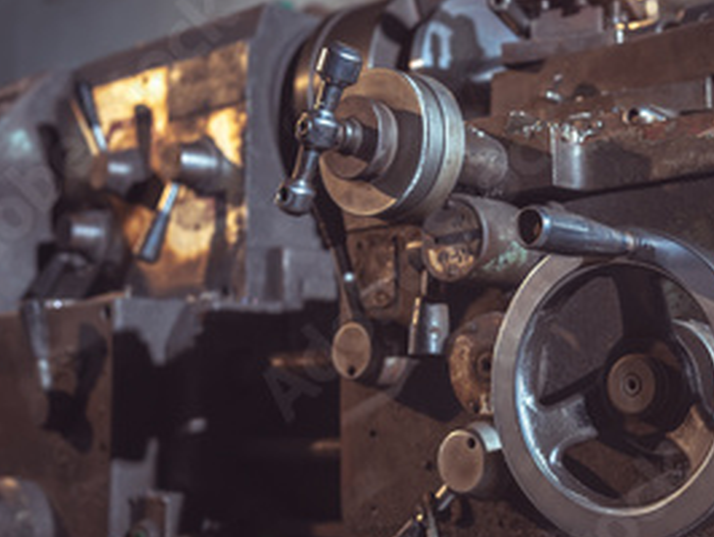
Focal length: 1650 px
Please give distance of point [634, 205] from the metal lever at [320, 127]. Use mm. About 251 millimetres.
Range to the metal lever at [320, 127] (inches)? About 47.4 inches.
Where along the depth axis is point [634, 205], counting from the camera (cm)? About 127.0 centimetres.
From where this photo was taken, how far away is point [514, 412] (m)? About 1.219 metres.
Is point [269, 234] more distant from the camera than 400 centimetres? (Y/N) N.
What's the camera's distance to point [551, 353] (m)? About 1.275 metres.
